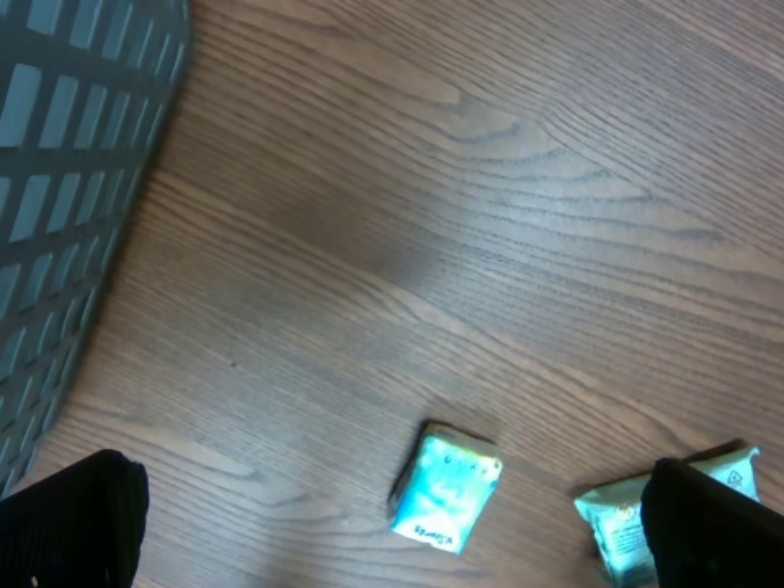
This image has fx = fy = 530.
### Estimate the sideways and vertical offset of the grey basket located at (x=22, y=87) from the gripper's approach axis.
left 111 millimetres and up 59 millimetres

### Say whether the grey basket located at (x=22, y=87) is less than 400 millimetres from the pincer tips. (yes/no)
yes

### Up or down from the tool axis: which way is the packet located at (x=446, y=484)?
down

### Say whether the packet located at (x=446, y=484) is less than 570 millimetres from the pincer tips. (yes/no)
yes

